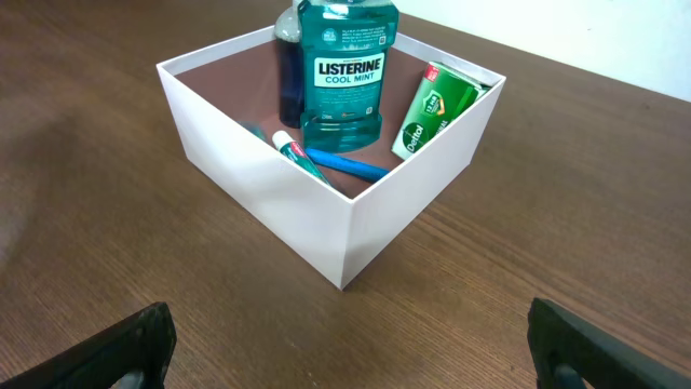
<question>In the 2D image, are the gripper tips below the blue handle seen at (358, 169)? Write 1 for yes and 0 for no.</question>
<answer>1</answer>
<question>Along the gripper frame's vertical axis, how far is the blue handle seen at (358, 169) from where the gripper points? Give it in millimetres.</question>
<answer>down by 39</answer>
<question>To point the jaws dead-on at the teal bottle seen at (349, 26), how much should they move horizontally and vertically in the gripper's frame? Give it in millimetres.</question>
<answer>right by 4; up by 76</answer>
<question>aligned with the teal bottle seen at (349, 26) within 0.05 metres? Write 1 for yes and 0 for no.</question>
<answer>0</answer>
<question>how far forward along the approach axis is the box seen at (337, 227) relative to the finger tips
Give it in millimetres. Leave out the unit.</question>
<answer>100</answer>
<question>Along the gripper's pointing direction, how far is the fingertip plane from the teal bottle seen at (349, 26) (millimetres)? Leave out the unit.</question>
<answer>209</answer>
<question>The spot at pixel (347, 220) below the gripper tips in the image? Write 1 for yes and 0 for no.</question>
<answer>0</answer>
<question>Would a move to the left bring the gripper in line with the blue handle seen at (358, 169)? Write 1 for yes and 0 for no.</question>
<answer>0</answer>
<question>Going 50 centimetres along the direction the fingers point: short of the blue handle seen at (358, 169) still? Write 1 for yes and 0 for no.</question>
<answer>0</answer>
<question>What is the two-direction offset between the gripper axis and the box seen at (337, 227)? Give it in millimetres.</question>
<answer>left by 3; down by 28</answer>
